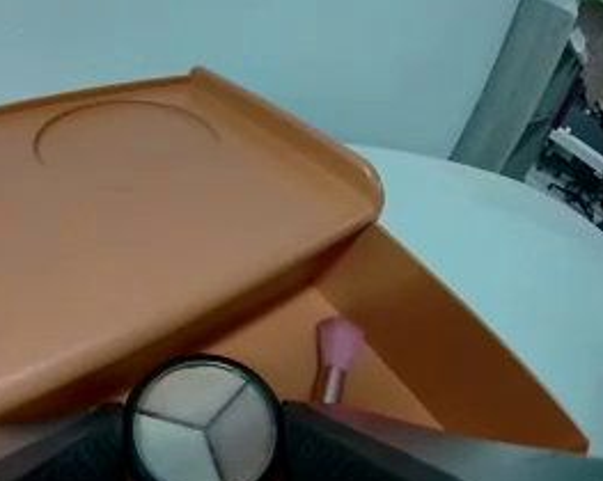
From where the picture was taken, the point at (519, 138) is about 83 cm away.
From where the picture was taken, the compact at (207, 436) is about 8 cm away.
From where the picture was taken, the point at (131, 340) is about 7 cm away.
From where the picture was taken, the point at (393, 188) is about 32 cm away.
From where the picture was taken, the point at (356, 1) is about 35 cm away.
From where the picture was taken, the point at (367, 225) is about 15 cm away.
